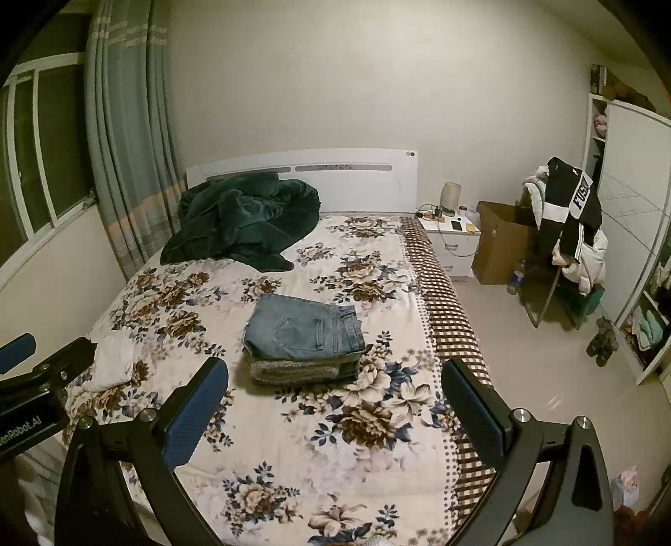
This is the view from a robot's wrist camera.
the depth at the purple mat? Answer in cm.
no purple mat in this image

What's the camera depth reading for the spot at (469, 311)? Answer in cm.
171 cm

Can the camera see the nightstand right now? Reply YES or NO.
YES

Locate a cardboard box and estimate the distance from the camera (cm).
(501, 248), 170 cm

